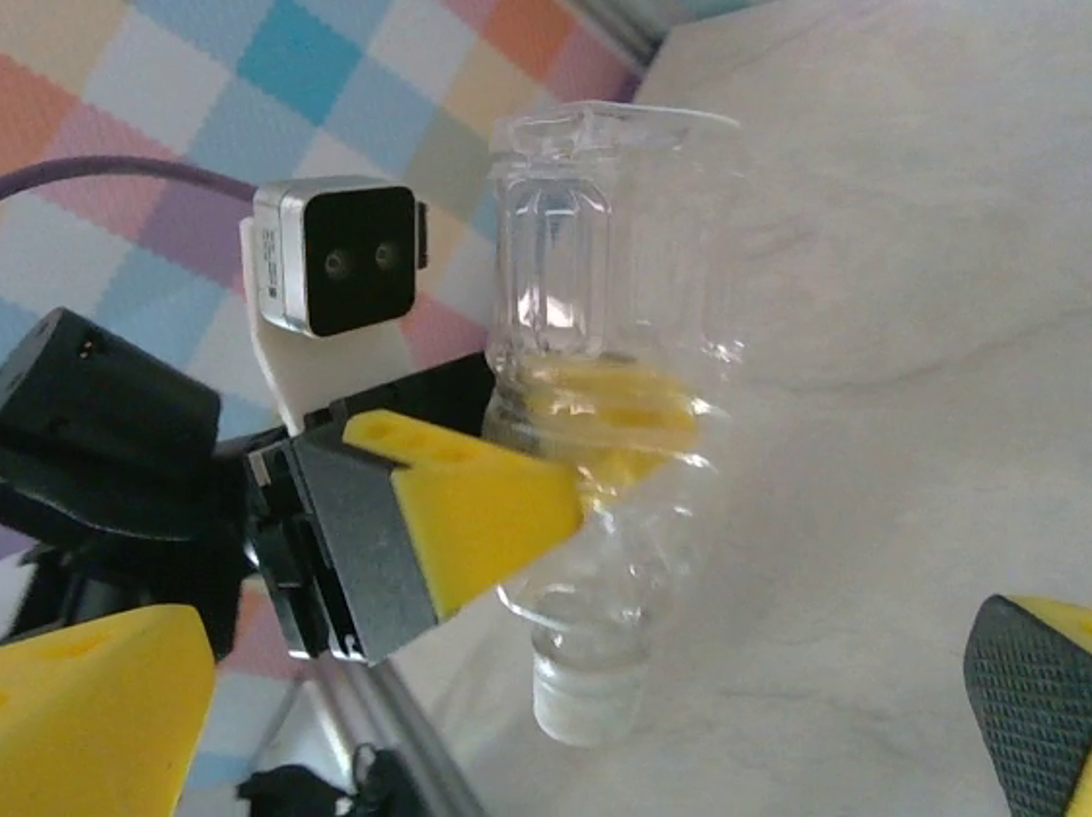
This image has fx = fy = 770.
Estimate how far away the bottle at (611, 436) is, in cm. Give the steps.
Real size ~ 16.1 cm
Opposite edges: (604, 742), (619, 106)
Apparent size = sqrt((619 - 604)**2 + (742 - 106)**2) = 636 px
Distance = focal length * real size / apparent size = 770 * 16.1 / 636 = 19.5 cm
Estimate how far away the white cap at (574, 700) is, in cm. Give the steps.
Real size ~ 2.8 cm
Opposite edges: (534, 696), (637, 707)
Apparent size = sqrt((637 - 534)**2 + (707 - 696)**2) = 104 px
Distance = focal length * real size / apparent size = 770 * 2.8 / 104 = 20.7 cm
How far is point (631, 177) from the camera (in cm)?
17.9
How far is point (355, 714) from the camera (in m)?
0.696
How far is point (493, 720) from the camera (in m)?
0.562
